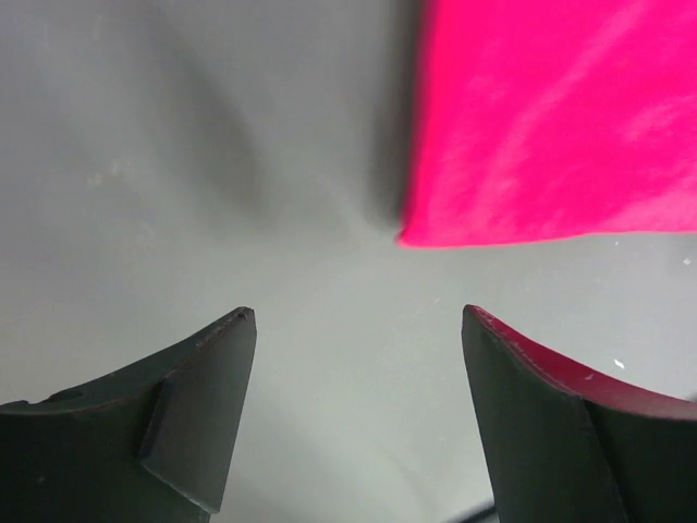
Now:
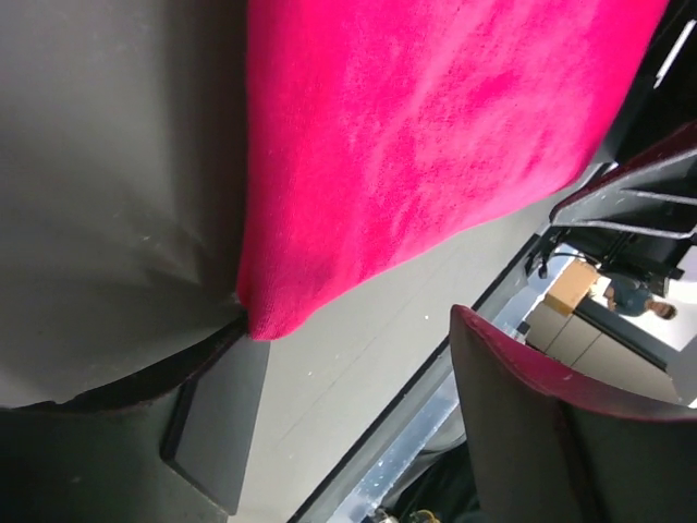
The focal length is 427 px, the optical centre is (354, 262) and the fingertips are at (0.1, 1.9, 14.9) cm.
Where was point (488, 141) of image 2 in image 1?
[655, 132]
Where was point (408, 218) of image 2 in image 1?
[560, 193]
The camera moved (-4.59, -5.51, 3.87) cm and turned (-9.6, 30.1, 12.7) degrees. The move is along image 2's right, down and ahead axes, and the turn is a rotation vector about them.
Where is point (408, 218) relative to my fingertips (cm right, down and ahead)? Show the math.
Same point in image 1: (560, 193)
Lens distortion: small
Corrected for the turn = (560, 193) rotated by (9.6, -30.1, -12.7) degrees = (300, 108)
Parallax in y = 108 − 218 = -110 px
Pixels from centre = 108 − 262 = -154 px
Depth = (focal length × move down − pixels from centre × move ahead) / parallax = (427 × (-5.51) − (-154) × 3.87) / (-110) = (-2352.77 − (-595.98)) / (-110) = -1756.79 / (-110) = 16.0 cm
Right of the camera = (x − centre x) × depth / focal length = (408 − 354) × 16.0 / 427 = 2.0 cm
Down from the camera = (y − centre y) × depth / focal length = (218 − 262) × 16.0 / 427 = -1.6 cm
Offset = (right, down, depth) − fingertips = (2.0, -1.6, 16.0) − (0.1, 1.9, 14.9) = (1.9, -3.5, 1.1) cm
Would the fingertips close on that exact spot? no
